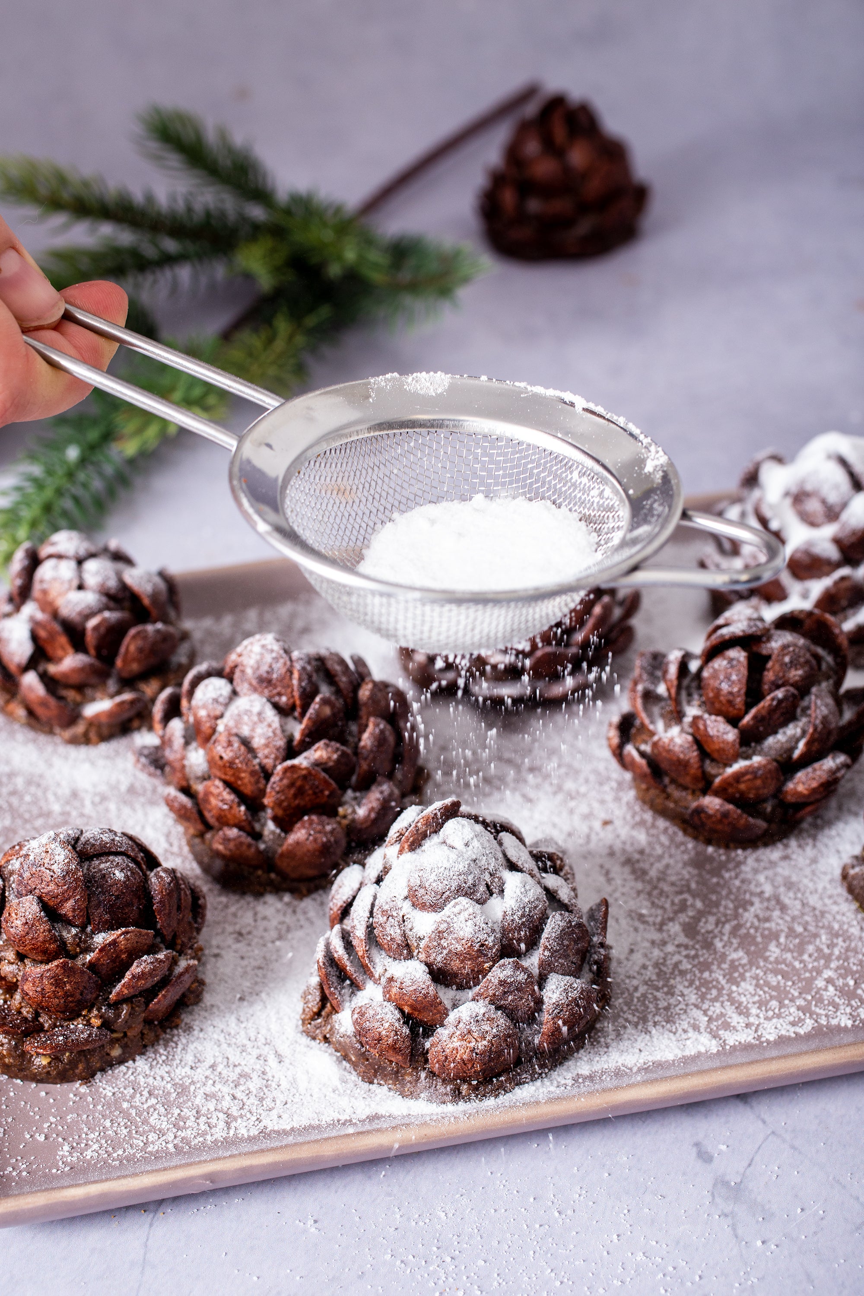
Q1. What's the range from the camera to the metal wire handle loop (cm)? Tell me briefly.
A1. I'd say 30.0 cm.

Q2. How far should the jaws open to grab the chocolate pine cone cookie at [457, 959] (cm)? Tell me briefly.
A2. Around 5.7 cm across.

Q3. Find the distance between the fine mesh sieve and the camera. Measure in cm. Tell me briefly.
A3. The fine mesh sieve sits about 36.3 cm away.

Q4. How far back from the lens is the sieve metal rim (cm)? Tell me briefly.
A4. Around 35.4 cm.

